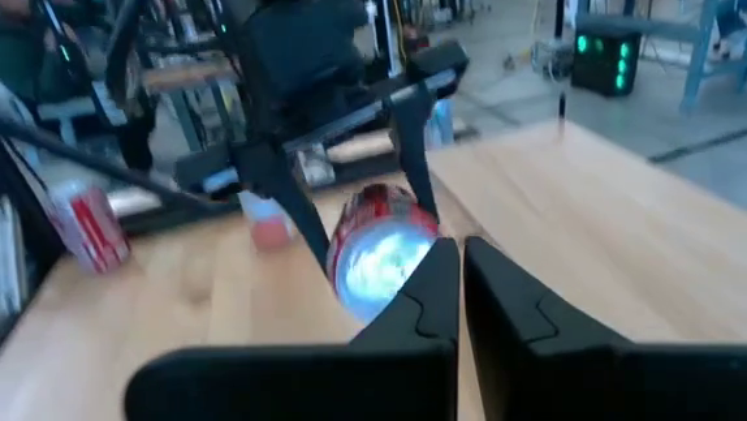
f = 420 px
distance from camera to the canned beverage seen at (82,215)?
55.3 cm from the camera.
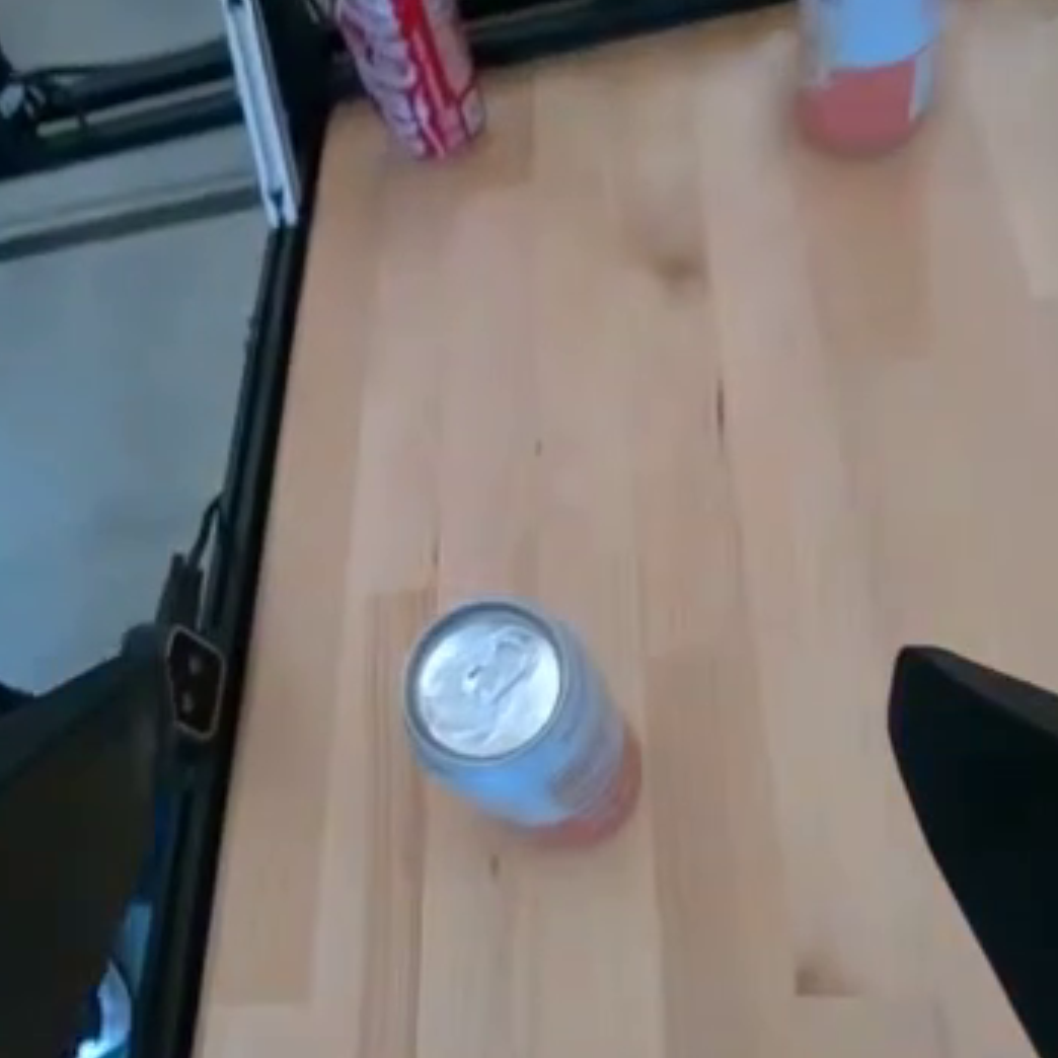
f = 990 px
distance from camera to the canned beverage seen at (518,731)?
30.0 cm from the camera.
